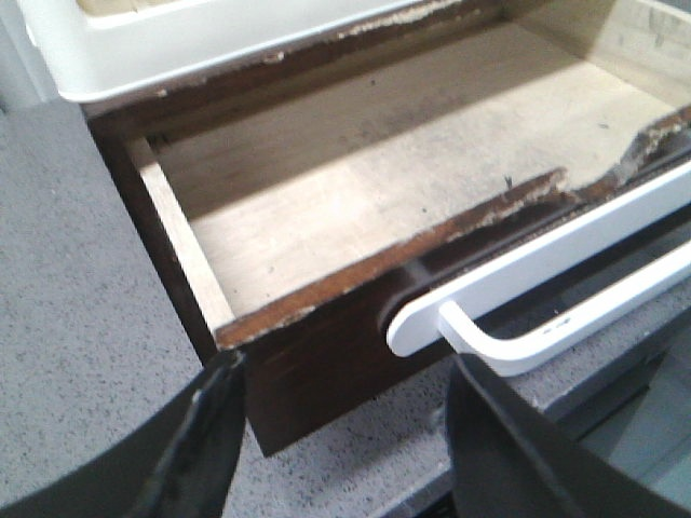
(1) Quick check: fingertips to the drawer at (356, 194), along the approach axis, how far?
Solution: Around 199 millimeters forward.
